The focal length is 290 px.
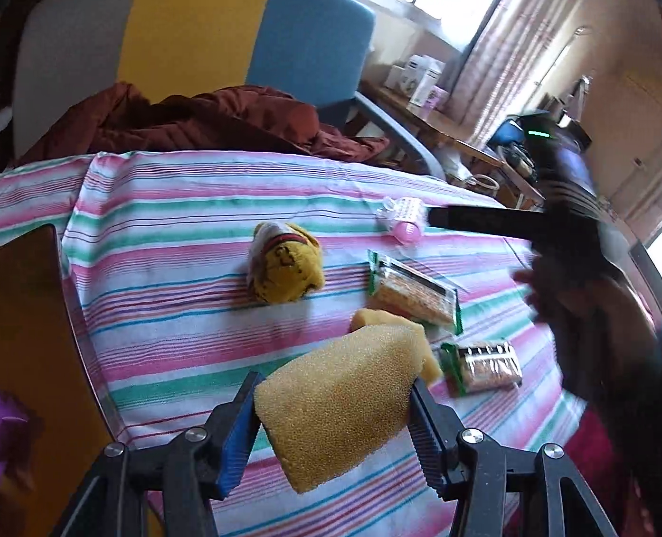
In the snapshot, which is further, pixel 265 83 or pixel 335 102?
pixel 335 102

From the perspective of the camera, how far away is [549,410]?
0.256m

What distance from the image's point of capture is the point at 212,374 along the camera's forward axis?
17.2 centimetres

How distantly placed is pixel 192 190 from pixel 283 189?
0.354ft

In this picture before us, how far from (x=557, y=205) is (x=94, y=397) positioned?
0.281m

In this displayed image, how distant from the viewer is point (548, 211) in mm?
153

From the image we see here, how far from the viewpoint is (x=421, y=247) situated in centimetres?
36.6

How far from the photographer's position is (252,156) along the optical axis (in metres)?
0.364

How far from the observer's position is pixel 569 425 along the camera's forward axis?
0.250 m

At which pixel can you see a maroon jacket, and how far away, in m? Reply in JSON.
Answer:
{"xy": [201, 121], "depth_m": 0.396}

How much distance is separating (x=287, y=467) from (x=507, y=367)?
27.0 cm

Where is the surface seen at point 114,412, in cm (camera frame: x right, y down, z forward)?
(-13.4, 8.3, 12.5)

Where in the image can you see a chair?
[201,45]

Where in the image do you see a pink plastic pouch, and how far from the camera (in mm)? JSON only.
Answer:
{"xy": [403, 218], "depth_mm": 341}

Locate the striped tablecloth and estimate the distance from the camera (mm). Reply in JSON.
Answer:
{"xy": [168, 263], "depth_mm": 213}

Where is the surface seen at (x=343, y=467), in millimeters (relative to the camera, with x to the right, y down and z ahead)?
(4, 70, 86)

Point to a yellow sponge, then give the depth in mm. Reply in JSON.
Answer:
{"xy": [339, 401], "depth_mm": 93}

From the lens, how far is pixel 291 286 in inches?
8.07

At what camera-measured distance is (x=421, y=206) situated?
1.221 feet

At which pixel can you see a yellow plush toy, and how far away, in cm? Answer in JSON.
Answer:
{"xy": [284, 268], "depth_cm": 20.0}

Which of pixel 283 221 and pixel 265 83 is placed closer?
pixel 283 221

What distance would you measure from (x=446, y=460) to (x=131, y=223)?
285mm

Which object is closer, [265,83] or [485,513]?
[485,513]
